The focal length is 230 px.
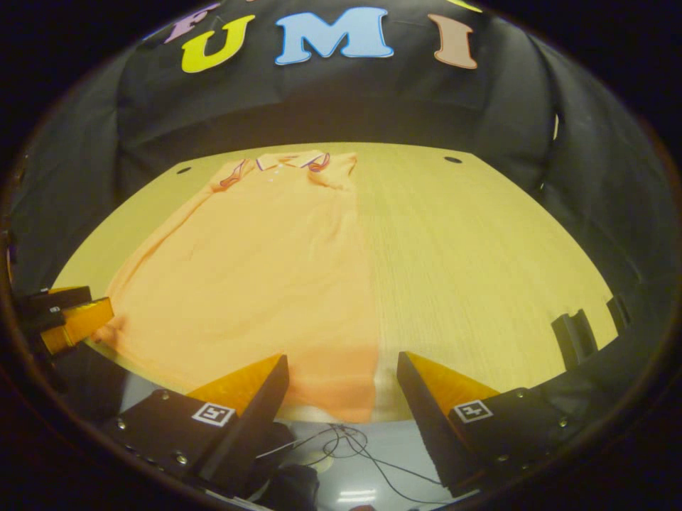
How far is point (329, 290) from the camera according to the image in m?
0.216

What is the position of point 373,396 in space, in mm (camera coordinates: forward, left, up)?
(137, -24, -118)

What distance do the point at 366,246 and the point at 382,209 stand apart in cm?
9.6

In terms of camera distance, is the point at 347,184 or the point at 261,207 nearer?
the point at 261,207

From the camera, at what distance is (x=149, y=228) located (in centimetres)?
31.5

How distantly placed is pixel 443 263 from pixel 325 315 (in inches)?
5.83

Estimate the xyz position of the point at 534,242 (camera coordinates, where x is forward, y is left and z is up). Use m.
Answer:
(0.268, -0.313, 0.027)

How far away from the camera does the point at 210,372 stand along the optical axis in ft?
0.469

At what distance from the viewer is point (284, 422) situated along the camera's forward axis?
12.1 centimetres

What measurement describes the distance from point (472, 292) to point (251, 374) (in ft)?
0.715

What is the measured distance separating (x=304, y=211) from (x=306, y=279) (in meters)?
0.142

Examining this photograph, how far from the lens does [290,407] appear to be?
0.427 feet

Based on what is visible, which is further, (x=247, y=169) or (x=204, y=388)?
(x=247, y=169)

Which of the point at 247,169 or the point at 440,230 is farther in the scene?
the point at 247,169

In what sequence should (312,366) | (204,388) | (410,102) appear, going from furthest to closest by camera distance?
(410,102), (312,366), (204,388)

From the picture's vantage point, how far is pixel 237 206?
345 millimetres

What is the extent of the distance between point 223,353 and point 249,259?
127mm

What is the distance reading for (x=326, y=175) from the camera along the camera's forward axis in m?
0.402

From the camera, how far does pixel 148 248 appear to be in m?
0.252

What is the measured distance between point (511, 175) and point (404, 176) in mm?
502

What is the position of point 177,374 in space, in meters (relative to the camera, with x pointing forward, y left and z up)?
(0.135, 0.145, -0.118)

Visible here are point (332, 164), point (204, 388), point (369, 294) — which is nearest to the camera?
point (204, 388)

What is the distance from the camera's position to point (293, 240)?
0.275m
